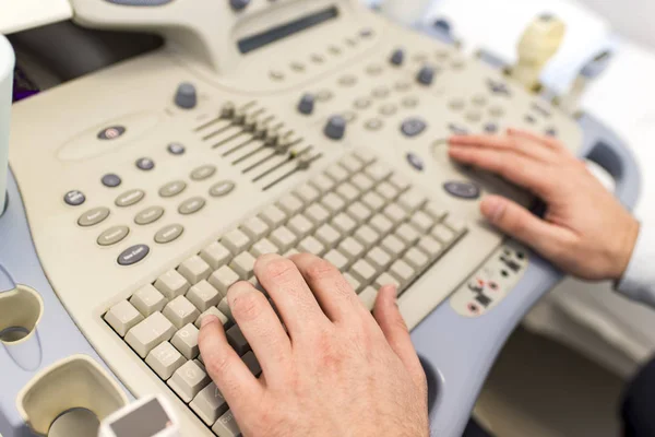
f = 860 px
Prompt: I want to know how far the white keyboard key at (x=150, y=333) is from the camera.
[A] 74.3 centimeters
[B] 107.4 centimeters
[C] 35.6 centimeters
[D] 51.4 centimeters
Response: [D] 51.4 centimeters

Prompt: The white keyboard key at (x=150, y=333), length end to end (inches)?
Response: 1.1 inches.

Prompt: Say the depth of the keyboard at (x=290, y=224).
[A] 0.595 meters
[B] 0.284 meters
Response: [A] 0.595 meters

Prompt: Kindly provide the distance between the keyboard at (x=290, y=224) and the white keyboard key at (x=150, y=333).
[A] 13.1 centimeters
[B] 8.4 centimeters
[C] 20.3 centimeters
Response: [A] 13.1 centimeters

